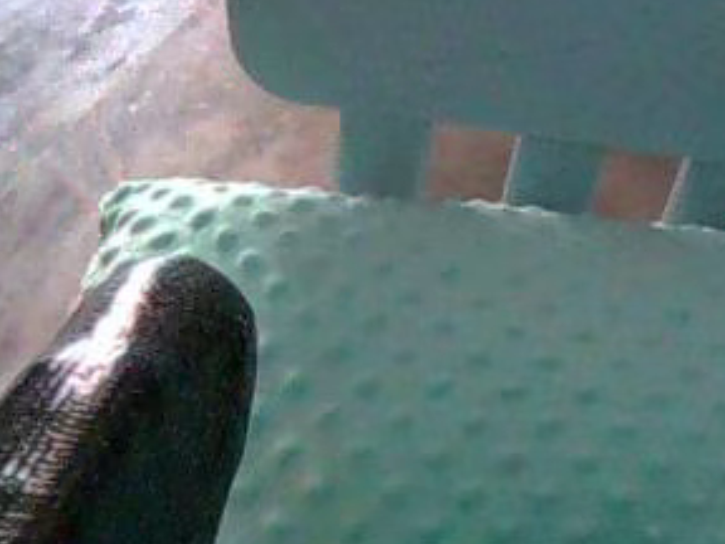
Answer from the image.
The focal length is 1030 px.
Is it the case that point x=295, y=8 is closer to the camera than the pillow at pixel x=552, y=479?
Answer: no
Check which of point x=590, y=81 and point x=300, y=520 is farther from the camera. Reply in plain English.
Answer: Of point x=590, y=81 and point x=300, y=520, the one farther from the camera is point x=590, y=81.
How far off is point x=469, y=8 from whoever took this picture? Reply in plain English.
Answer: Relative to the camera, point x=469, y=8 sits at a depth of 47.6 centimeters.
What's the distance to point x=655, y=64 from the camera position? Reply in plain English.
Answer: Measured from the camera, point x=655, y=64 is 48.7 centimeters away.
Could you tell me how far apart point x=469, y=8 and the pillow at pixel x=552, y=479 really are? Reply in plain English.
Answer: The actual distance between point x=469, y=8 and the pillow at pixel x=552, y=479 is close to 21.9 centimeters.
